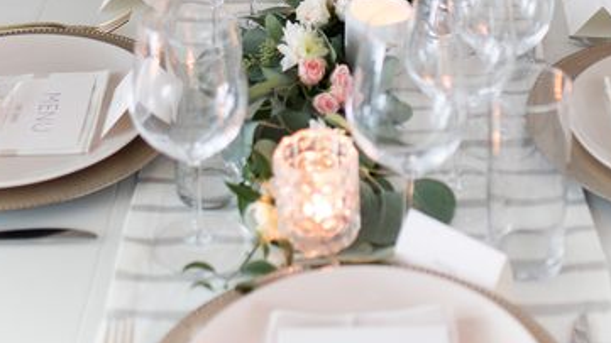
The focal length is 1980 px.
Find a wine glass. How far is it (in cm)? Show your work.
Position in the image: (188, 105)
Opposite edges: (178, 267), (185, 0)
Apparent span = sqrt((185 - 178)**2 + (267 - 0)**2) = 267 px
Real span ~ 22.3 cm
Distance from the camera = focal length * real span / apparent span = 1980 * 22.3 / 267 = 165.4 cm
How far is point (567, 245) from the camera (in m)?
1.69
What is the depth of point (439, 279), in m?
1.58
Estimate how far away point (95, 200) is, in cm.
176.2
